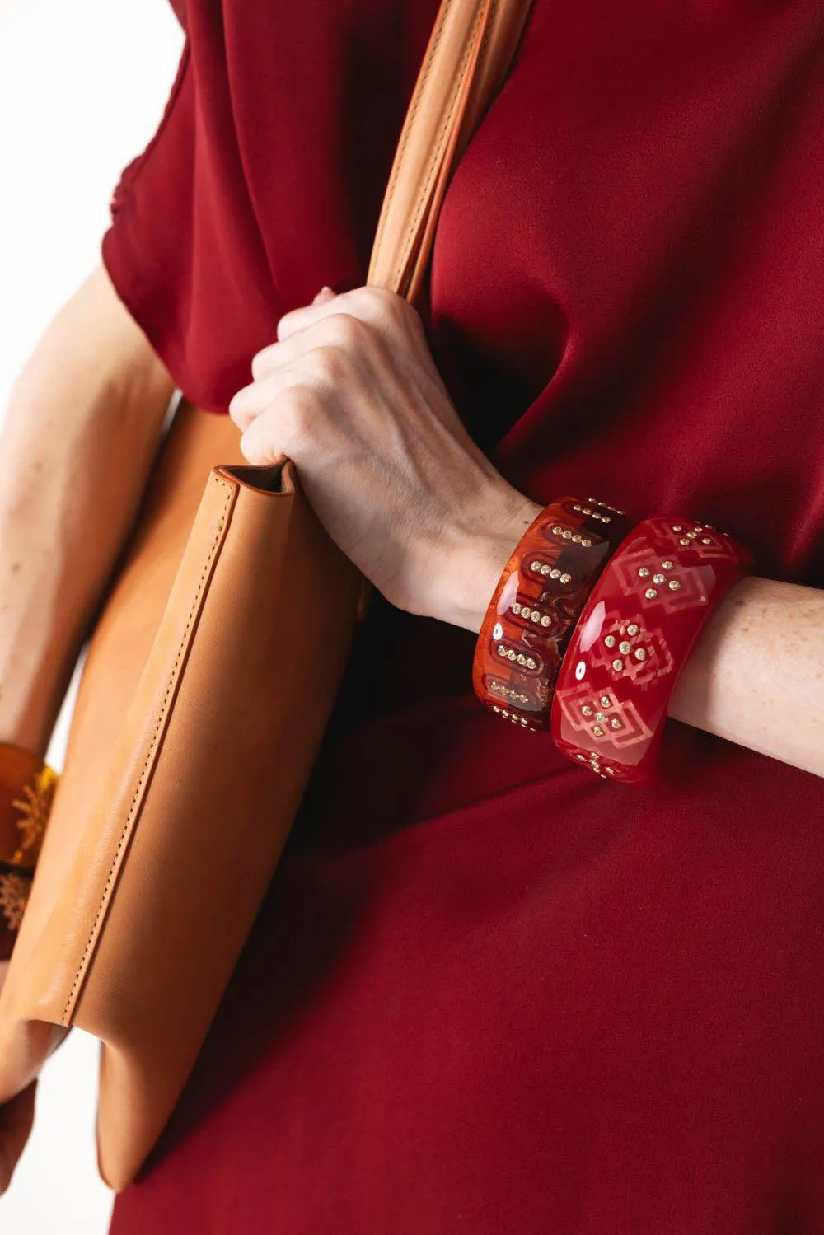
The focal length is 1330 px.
<question>width check, the red bakelite bangle seen at [640, 643] vs 15 millimetres: is it wider</question>
<answer>yes</answer>
<question>What is the real-world size of the red bakelite bangle seen at [640, 643] at its longest?</question>
<answer>83 millimetres</answer>
<question>Any idea how wide the orange bakelite bangle seen at [541, 606] is?</question>
<answer>28 millimetres</answer>
<question>length the orange bakelite bangle seen at [541, 606] please</question>
<answer>77 millimetres</answer>
